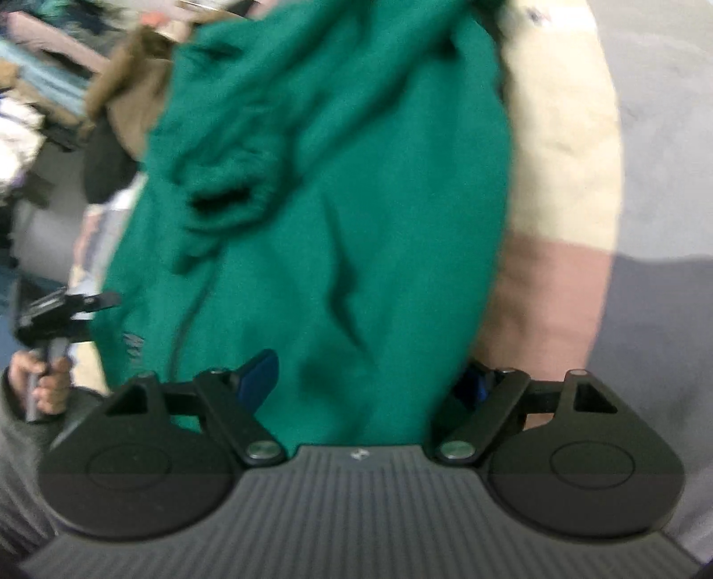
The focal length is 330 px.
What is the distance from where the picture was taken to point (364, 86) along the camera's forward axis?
0.210 m

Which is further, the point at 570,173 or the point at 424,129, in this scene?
the point at 424,129

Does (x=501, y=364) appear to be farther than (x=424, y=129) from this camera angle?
No

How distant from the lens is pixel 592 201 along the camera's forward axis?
0.138 meters

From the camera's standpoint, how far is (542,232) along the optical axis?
15.0 cm

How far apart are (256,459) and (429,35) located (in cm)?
24.5

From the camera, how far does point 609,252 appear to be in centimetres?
12.8

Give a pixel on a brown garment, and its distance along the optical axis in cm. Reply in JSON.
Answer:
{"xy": [129, 89], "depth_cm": 49.8}

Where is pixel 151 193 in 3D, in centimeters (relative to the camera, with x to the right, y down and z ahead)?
(-28.3, -11.5, 37.2)

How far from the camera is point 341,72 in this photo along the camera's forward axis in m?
0.235

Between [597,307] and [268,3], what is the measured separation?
803 millimetres

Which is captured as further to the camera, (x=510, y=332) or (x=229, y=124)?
(x=229, y=124)

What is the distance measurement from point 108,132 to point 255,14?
1.381ft

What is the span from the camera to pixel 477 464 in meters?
0.054

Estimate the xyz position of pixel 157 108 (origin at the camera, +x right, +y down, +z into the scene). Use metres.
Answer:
(-0.405, -0.340, 0.504)

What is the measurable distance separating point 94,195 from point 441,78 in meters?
0.945

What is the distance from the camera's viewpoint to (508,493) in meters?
0.043

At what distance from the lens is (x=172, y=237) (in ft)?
0.882
